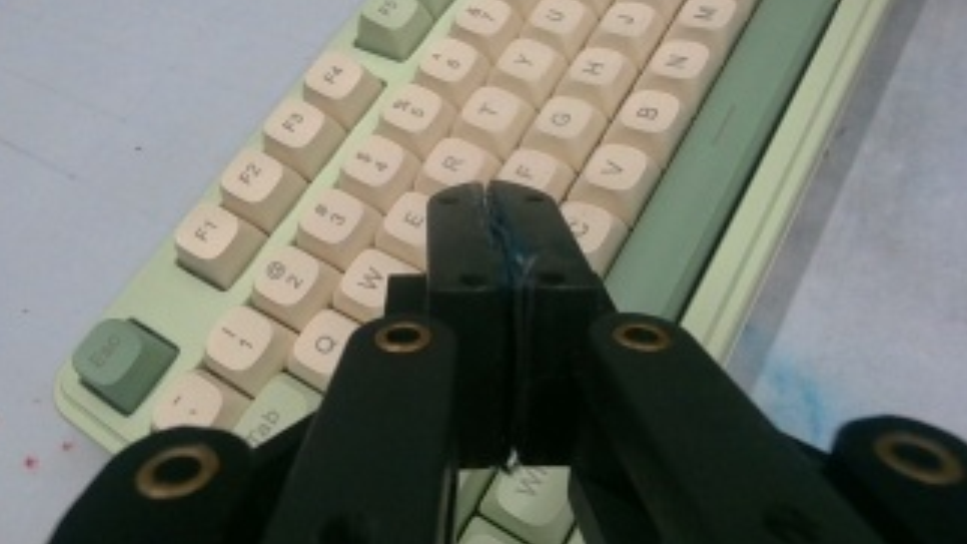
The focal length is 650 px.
In a coordinate system for this image where y increases upward, would the green key near (x=121, y=359) get a lower y value than the spacebar?
yes
Suppose the green key near (x=121, y=359) is to be moved into the spacebar's column of the photo. Is the needed shift toward the left?
no
In a top-to-bottom list of what's in the photo, would the spacebar be placed ahead of the green key near (x=121, y=359)?
yes
When the wrist drifts left in the image from above the spacebar, is it going away from or toward the green key near (x=121, y=359)?
toward
